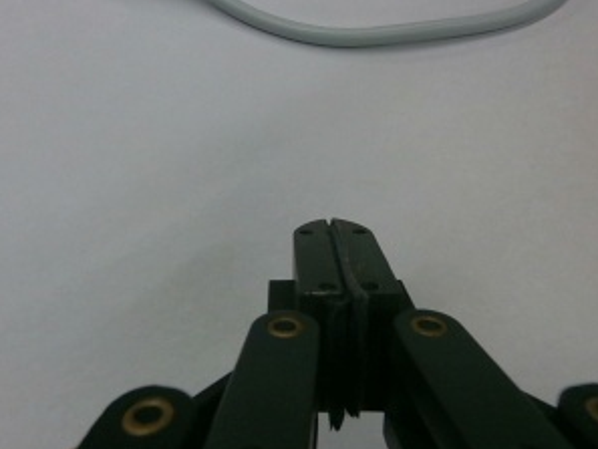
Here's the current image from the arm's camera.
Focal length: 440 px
From the look of it, pixel (103, 290) is 15cm from the camera.
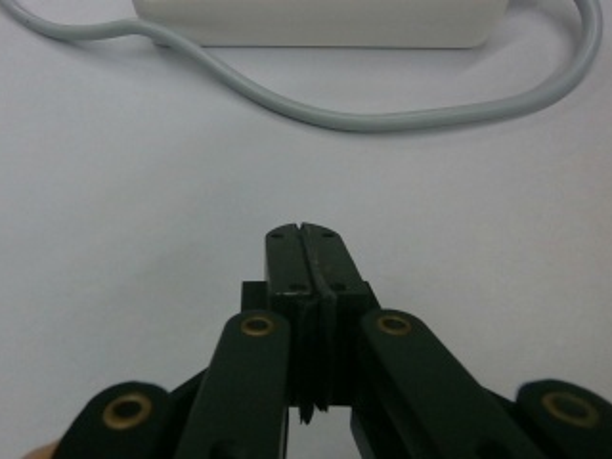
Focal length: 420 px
From the look of it, pixel (115, 272) is 16cm from the camera.
